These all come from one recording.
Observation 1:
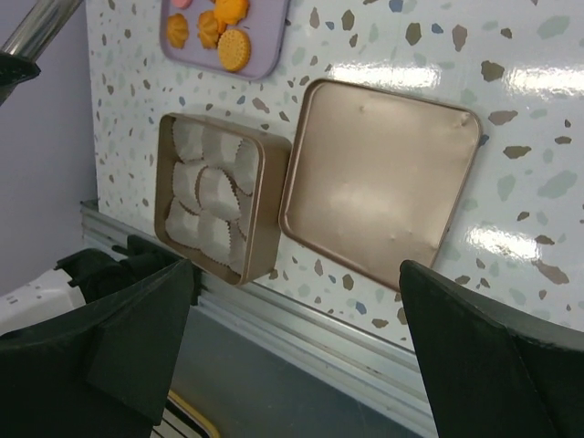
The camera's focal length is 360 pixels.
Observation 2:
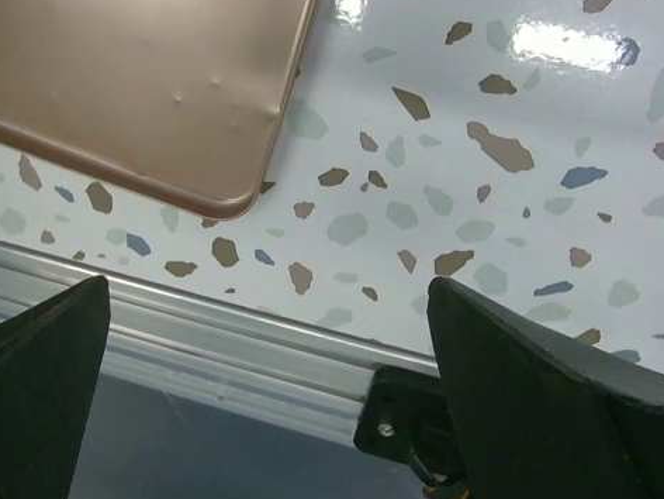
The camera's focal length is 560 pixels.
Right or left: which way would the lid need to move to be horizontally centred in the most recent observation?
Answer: right
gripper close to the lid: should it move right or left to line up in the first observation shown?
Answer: right
